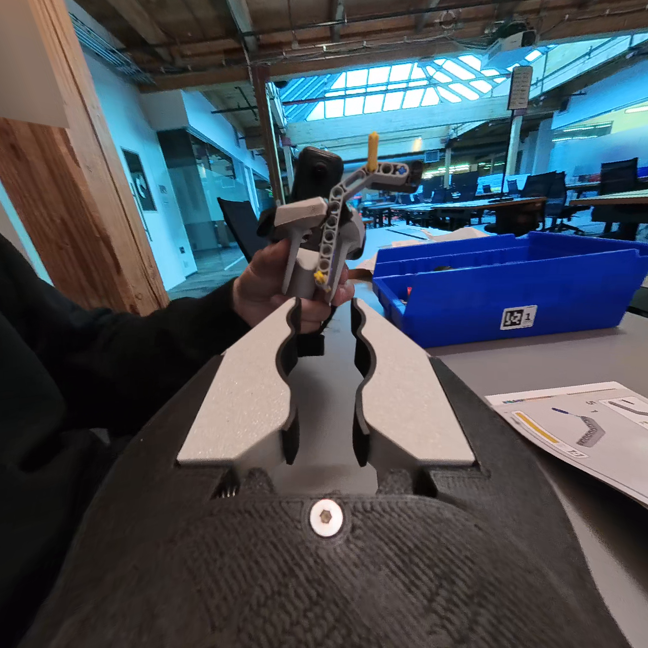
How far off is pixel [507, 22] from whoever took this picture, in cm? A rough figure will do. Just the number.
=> 376
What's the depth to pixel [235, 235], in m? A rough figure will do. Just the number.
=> 1.13
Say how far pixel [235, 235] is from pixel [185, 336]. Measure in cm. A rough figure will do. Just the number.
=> 94
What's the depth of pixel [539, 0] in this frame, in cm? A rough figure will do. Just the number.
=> 386
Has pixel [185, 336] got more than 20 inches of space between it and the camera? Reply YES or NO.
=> NO
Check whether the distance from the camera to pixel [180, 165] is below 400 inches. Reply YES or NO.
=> YES
